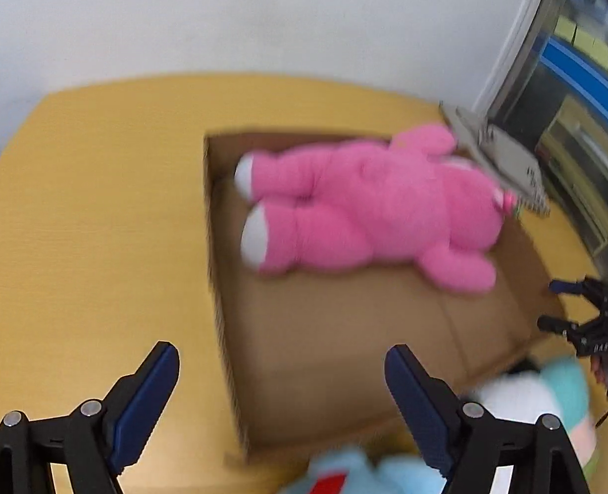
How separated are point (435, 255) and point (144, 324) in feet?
1.11

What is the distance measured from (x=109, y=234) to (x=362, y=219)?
1.008ft

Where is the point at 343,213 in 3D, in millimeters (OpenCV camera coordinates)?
(42, -35, 320)

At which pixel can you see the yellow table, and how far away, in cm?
(79, 241), 31.3 cm

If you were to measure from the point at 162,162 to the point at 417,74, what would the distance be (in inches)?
29.32

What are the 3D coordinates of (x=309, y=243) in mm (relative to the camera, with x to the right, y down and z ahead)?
(5, -4, 312)

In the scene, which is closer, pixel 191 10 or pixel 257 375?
pixel 257 375

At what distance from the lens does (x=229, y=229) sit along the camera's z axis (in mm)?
353

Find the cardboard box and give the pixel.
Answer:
[225, 314]

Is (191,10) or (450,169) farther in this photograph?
(191,10)

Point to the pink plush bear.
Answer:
(377, 211)

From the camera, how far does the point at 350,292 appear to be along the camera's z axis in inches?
13.36

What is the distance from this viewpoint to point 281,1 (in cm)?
53.2

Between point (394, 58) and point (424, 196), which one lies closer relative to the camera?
point (424, 196)

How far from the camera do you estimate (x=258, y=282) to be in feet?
1.05

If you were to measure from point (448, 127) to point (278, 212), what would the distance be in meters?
0.62

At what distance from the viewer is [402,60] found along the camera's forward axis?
70.7 cm

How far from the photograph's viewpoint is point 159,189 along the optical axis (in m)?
0.39

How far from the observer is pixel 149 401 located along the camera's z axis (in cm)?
7.7

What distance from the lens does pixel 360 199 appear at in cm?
31.1
